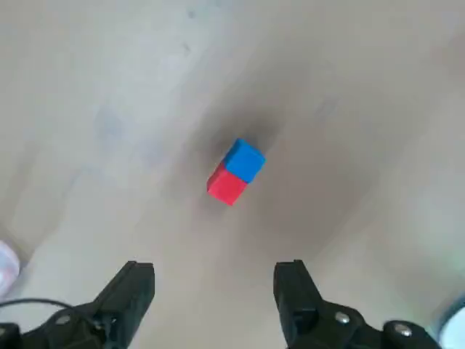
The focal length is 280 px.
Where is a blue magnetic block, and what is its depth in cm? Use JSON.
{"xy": [245, 159], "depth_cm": 32.4}
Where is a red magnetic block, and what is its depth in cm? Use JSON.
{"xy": [227, 185], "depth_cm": 33.2}
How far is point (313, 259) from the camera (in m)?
0.420
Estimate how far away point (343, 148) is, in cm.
36.8
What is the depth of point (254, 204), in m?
0.380
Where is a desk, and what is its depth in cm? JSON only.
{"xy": [110, 109], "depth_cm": 31.9}
